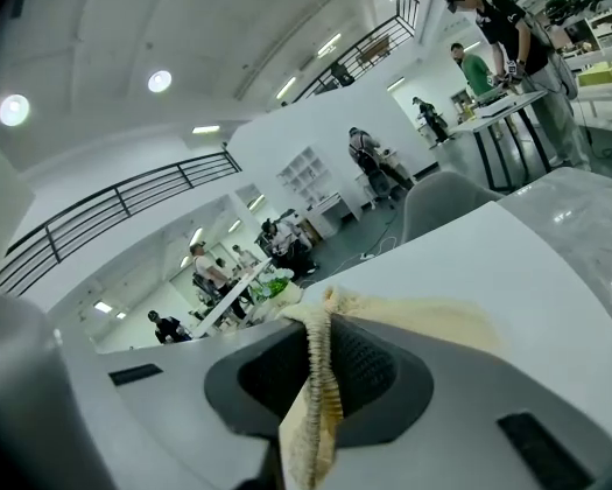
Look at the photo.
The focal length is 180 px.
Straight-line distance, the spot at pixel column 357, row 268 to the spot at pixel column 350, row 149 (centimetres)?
about 272.2 centimetres
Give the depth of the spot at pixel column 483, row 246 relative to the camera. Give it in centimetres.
about 26.1 centimetres
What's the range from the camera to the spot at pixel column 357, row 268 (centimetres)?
about 58.5 centimetres
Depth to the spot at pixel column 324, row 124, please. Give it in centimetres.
about 313.5 centimetres
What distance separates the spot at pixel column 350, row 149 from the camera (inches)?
about 104.2 inches
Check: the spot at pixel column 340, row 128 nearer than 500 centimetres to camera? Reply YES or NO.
YES
